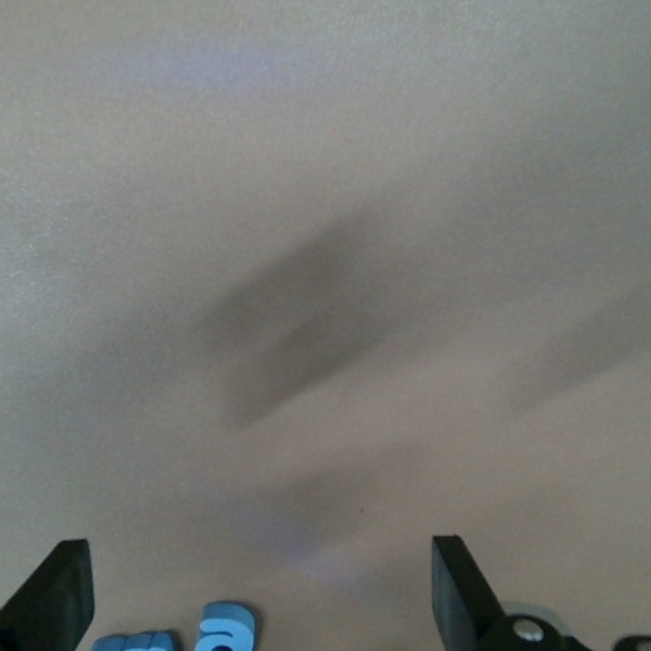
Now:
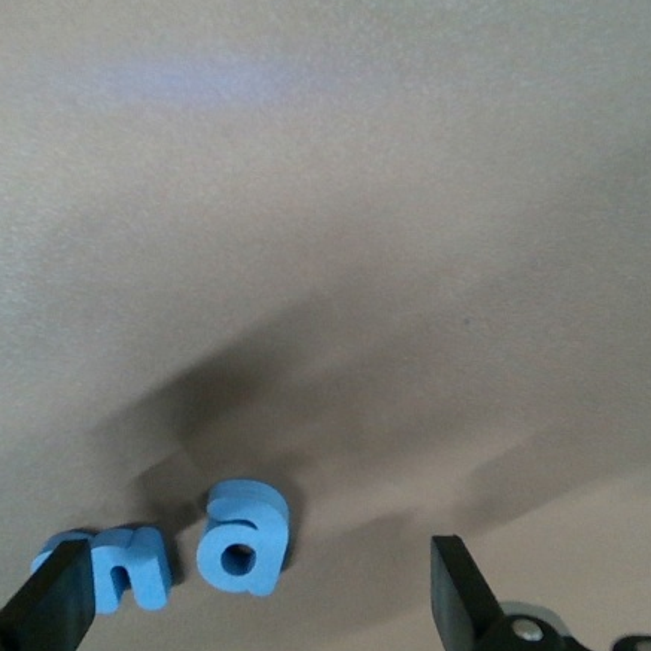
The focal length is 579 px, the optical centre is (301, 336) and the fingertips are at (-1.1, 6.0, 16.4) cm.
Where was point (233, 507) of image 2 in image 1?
[217, 624]
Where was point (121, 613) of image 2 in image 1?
out of view
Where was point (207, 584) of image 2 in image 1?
out of view
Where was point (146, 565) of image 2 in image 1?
out of view
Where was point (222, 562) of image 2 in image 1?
out of view
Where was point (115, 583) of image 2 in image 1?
out of view
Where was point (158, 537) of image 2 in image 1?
[169, 639]
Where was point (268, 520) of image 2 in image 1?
[240, 632]
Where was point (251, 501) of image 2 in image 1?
[229, 620]
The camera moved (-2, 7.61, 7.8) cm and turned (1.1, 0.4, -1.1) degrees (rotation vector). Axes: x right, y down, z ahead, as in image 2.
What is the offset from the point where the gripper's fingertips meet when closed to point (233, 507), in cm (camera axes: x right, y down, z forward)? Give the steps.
Same point in image 1: (217, 624)
Lens distortion: small
With the camera's turn undone = (217, 624) rotated by (-1.1, -0.4, 1.1) degrees = (206, 637)
Parallax in y = 637 - 507 = 130 px
Pixels from centre = 637 - 336 = 301 px
Depth = (focal length × move down - pixels from centre × move ahead) / parallax = (579 × 7.61 - 301 × 7.8) / 130 = (4406.19 - 2347.8) / 130 = 2058.39 / 130 = 15.8 cm
Right of the camera = (x - centre x) × depth / focal length = (233 - 301) × 15.8 / 579 = -1.9 cm
Down from the camera = (y - centre y) × depth / focal length = (507 - 336) × 15.8 / 579 = 4.7 cm
From the fingertips = (right, down, depth) - fingertips = (-1.9, 4.7, 15.8) - (-1.1, 6.0, 16.4) = (-0.8, -1.3, -0.6) cm
Would closing now pinch that exact spot? maybe
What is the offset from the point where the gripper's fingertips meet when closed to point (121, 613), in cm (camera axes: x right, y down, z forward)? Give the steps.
Same point in image 1: out of view, so can't triangulate
Depth ≈ 17.7 cm
Right of the camera ≈ -5.6 cm
Down from the camera ≈ 8.6 cm
From the fingertips = (right, down, depth) - fingertips = (-5.6, 8.6, 17.7) - (-1.1, 6.0, 16.4) = (-4.5, 2.6, 1.3) cm
Would closing now pinch that exact spot? no
